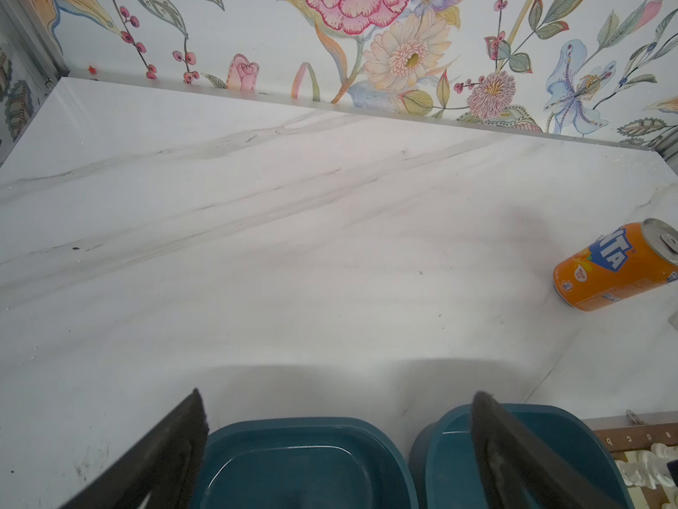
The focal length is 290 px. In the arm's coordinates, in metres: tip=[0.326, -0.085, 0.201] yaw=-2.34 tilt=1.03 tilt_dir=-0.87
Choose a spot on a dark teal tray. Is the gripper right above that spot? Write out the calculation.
Dark teal tray: at (307, 462)
Spot straight below the gripper: (303, 427)
Error right in the picture ≈ 0.010 m
Error up in the picture ≈ -0.021 m
Picture right, in the arm's axes = (cos(yaw), sin(yaw)) = (cos(-2.34), sin(-2.34)) = (-0.696, -0.718)
Picture up, in the arm's axes = (-sin(yaw), cos(yaw)) = (0.718, -0.696)
Move = error right × picture right + error up × picture up = 0.010 × (-0.696, -0.718) + (-0.021) × (0.718, -0.696) = (-0.022, 0.007) m
Goal = tip + move = (0.326, -0.085) + (-0.022, 0.007) = (0.304, -0.078) m
Length of the move = √((-0.022)² + 0.007²) = 0.023 m
Lined up (within 0.02 m)? 0.023 ≥ 0.02, so no
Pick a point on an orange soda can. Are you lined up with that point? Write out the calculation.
Orange soda can: at (643, 255)
Spot straight below the gripper: (303, 427)
Error right in the picture ≈ 0.330 m
Error up in the picture ≈ 0.138 m
Picture right, in the arm's axes = (cos(yaw), sin(yaw)) = (cos(-2.34), sin(-2.34)) = (-0.696, -0.718)
Picture up, in the arm's axes = (-sin(yaw), cos(yaw)) = (0.718, -0.696)
Move = error right × picture right + error up × picture up = 0.330 × (-0.696, -0.718) + 0.138 × (0.718, -0.696) = (-0.131, -0.333) m
Goal = tip + move = (0.326, -0.085) + (-0.131, -0.333) = (0.195, -0.418) m
Length of the move = √((-0.131)² + (-0.333)²) = 0.358 m
Lined up (within 0.02 m)? 0.358 ≥ 0.02, so no
